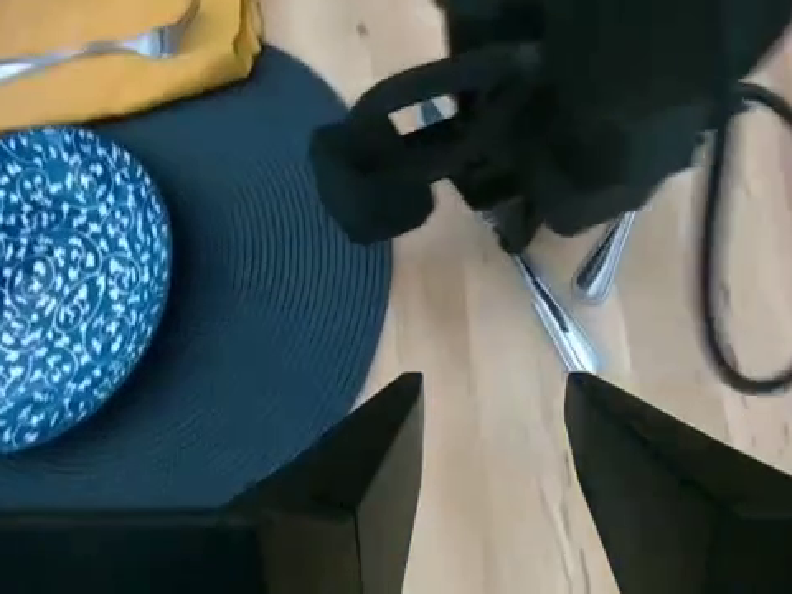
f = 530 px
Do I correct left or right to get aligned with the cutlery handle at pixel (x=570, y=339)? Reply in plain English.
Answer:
To center on the cutlery handle at pixel (x=570, y=339), the arm must translate right.
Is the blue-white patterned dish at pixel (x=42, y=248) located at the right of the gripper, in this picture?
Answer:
no
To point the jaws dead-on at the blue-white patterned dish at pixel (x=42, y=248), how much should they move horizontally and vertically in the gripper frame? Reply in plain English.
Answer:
In the tool frame, pointing the fingers straight at the blue-white patterned dish at pixel (x=42, y=248) calls for a shift of 11.1 inches left and 1.4 inches down.
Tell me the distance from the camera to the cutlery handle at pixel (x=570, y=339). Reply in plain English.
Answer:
From the lens, the cutlery handle at pixel (x=570, y=339) is about 11.8 inches away.
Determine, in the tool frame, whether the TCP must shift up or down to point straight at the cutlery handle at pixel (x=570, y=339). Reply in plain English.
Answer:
To aim directly at the cutlery handle at pixel (x=570, y=339), the end effector must shift, in its own frame, down.
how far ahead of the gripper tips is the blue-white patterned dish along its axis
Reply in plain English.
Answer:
The fingertips would draw even with the blue-white patterned dish after a forward move of 9.7 inches.
